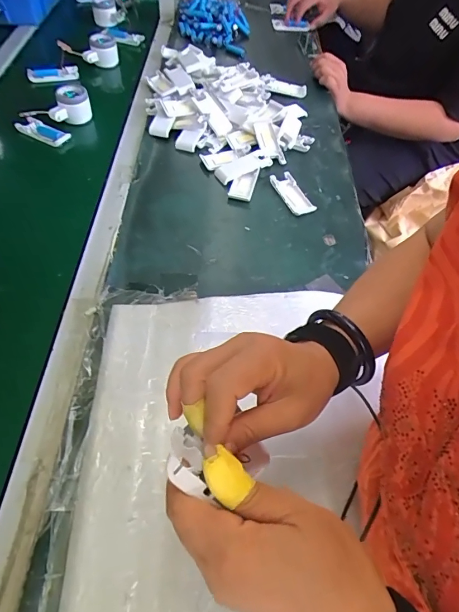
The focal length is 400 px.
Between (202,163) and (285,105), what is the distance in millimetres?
260

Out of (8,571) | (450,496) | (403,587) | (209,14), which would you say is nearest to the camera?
(450,496)

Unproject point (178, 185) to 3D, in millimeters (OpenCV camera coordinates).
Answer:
(-91, -215, 710)

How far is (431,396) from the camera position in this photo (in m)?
0.248

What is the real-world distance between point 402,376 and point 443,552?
0.098m

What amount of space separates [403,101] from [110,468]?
1.043 metres

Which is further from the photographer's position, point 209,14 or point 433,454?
point 209,14

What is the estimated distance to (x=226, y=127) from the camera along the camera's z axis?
2.581 ft

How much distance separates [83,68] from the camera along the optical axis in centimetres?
88.7

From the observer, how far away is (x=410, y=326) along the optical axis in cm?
26.3

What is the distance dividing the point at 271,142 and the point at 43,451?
64.2cm

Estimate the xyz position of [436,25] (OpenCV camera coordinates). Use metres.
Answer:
(0.509, -0.688, 0.980)

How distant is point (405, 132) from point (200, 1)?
2.160 feet

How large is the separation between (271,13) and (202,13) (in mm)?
245

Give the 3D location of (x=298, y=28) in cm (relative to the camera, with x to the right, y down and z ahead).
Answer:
(20.0, -80.3, 115.7)

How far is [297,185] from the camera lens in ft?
2.372

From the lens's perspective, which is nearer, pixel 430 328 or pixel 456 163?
pixel 430 328

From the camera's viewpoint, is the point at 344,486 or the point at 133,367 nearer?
the point at 344,486

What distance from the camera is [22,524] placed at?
39.3 cm

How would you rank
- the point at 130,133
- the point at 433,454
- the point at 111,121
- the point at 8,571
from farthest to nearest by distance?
the point at 111,121
the point at 130,133
the point at 8,571
the point at 433,454

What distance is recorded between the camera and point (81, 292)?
55.3 cm

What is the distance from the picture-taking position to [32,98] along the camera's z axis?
91.0 centimetres

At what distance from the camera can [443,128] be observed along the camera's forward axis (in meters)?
0.991
